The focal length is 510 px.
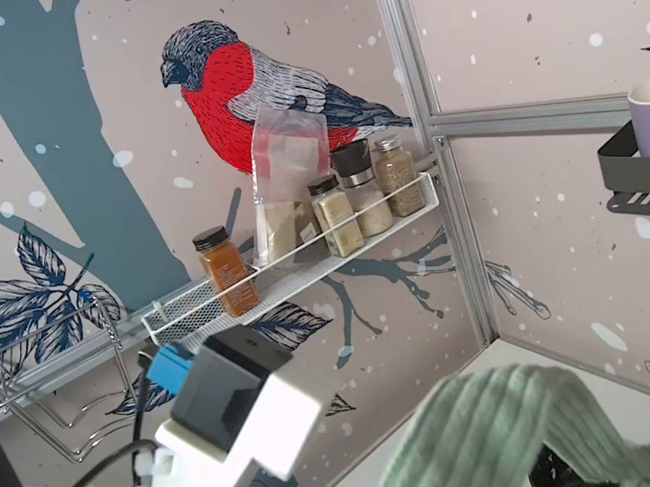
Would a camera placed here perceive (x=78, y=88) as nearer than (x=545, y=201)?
Yes

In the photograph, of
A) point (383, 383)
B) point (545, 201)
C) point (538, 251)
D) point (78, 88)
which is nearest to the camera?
point (78, 88)

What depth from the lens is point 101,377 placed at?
0.724 metres

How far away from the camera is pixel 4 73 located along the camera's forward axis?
64.1cm

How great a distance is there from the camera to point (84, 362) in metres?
0.689

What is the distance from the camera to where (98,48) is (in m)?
0.677

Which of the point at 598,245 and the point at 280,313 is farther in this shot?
the point at 280,313

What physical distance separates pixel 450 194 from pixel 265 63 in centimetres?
38.9

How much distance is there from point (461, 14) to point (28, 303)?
682mm

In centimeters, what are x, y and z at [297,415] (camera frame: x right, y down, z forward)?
(-0.7, 5.1, 16.4)

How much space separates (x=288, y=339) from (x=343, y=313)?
10.5cm

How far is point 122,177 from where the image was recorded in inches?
27.79

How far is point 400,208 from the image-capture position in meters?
0.784

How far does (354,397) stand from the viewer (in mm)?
911

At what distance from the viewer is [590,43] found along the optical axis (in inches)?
23.76

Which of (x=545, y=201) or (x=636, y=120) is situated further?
(x=545, y=201)

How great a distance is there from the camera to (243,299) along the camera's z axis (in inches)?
27.31

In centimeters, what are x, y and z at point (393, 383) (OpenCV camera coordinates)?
(13.6, 24.7, 94.9)

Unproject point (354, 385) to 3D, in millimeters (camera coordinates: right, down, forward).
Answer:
(61, 238, 911)

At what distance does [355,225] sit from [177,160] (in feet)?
0.835

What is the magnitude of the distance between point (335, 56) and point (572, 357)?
2.082 ft

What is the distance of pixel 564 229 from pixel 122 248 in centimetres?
64.5

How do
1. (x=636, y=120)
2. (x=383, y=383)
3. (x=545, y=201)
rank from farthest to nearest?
(x=383, y=383) → (x=545, y=201) → (x=636, y=120)
